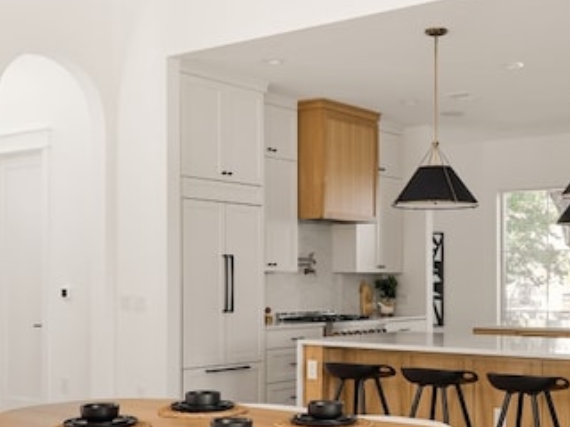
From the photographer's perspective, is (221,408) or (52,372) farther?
(52,372)

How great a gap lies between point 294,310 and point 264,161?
5.06 feet

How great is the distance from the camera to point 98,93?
6.64m

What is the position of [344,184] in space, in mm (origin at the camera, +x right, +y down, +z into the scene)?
(530, -257, 7932)

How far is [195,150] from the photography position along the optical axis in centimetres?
652

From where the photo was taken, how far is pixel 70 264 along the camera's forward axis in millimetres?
7348

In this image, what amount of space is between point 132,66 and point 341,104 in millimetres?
2026

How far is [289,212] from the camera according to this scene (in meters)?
7.69

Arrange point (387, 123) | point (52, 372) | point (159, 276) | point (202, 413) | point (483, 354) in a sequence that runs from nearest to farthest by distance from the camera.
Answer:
point (202, 413) → point (483, 354) → point (159, 276) → point (52, 372) → point (387, 123)

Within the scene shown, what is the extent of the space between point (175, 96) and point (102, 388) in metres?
2.15

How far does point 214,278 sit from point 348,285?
244cm

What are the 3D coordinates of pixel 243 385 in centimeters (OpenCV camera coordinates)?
(-32, 130, 679)

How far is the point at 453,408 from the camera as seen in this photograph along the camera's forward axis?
5.47m

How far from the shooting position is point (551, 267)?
31.6 ft

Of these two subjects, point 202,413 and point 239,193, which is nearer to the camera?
point 202,413

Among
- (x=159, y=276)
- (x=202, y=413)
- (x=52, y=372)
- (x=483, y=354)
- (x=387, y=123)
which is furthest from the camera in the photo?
(x=387, y=123)

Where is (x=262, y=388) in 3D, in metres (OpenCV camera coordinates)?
(-0.17, 1.36, 6.94)

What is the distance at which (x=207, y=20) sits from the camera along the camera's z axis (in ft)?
20.0

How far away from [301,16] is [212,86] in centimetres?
133

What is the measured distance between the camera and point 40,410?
374 cm

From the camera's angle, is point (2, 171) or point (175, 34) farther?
point (2, 171)

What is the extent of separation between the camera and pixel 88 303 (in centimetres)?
725

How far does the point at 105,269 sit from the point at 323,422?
367 centimetres
